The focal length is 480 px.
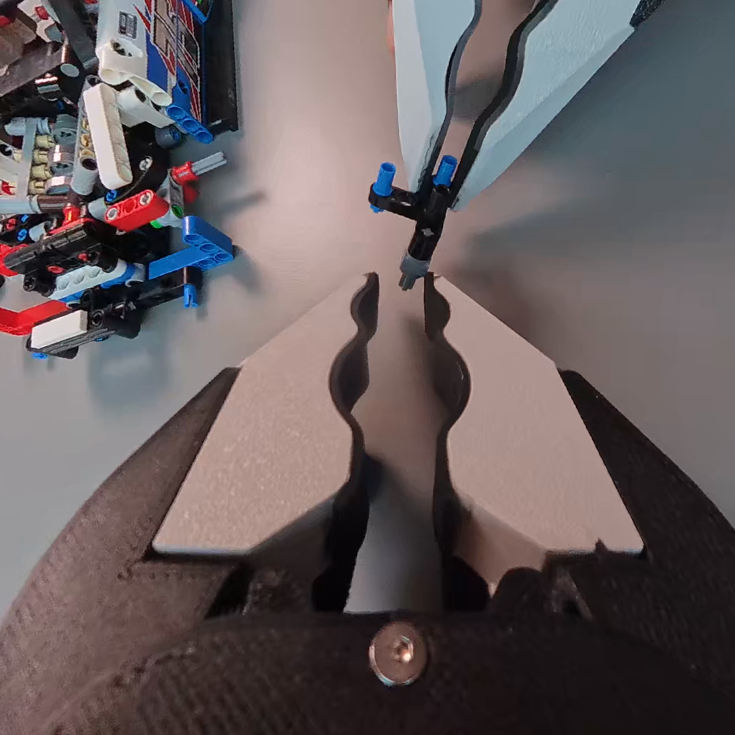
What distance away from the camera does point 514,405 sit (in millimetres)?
87

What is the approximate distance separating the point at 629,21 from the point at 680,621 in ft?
0.422

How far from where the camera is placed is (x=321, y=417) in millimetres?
86

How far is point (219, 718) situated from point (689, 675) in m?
0.047

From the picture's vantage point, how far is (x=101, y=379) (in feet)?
0.684

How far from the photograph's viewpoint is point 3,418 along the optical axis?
228 millimetres

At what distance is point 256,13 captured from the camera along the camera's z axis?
22.1 cm

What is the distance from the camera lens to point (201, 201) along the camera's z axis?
208mm

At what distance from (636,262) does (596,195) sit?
2.5cm

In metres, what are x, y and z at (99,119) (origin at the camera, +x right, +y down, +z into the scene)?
(-0.099, -0.094, 0.179)

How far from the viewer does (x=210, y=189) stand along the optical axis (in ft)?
0.683

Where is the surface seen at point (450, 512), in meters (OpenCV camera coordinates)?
(0.013, 0.022, 0.076)

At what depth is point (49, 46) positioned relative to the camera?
18.6cm

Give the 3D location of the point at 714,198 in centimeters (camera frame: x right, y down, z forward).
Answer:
(9.9, -4.8, 12.5)

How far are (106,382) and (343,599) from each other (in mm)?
131

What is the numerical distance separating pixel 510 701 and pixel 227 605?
0.035 m

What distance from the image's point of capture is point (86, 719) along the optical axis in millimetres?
51
